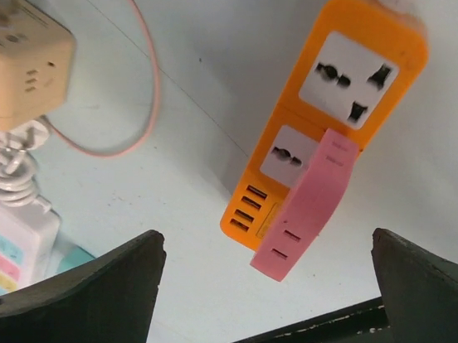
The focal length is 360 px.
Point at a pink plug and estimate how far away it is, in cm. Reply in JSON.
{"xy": [304, 205], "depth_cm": 13.4}
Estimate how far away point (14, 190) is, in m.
0.30
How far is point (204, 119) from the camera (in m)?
0.23
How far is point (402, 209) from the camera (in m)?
0.22
